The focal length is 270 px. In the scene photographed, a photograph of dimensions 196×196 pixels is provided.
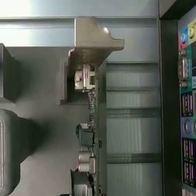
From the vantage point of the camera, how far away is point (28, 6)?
234mm

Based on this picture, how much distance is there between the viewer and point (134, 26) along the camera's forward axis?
242 millimetres

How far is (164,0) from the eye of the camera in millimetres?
220

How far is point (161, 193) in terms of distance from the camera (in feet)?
0.756

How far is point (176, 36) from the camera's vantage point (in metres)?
0.226

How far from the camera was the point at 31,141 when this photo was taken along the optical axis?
0.685 feet

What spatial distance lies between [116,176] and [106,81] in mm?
83

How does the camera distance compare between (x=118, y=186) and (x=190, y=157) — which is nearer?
(x=190, y=157)

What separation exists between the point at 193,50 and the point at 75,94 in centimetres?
9.2

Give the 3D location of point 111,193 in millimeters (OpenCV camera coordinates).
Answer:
(12, 83, 227)

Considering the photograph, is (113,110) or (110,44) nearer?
(110,44)

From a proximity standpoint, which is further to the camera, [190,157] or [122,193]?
[122,193]

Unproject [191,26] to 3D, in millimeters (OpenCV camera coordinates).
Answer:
(68, -52, 207)

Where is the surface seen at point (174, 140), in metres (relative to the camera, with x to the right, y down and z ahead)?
(0.061, 0.035, 0.218)

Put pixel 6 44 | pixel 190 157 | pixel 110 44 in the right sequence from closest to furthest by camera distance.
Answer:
pixel 110 44
pixel 190 157
pixel 6 44

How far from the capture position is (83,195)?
13.9 centimetres

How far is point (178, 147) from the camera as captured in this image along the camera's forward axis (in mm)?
217

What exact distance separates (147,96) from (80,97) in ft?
0.201

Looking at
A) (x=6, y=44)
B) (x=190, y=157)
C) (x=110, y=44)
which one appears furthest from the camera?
(x=6, y=44)

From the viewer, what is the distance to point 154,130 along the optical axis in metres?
0.236

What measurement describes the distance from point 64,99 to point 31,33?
0.082 metres

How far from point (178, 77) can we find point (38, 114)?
0.384ft

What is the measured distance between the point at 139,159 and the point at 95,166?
96 mm
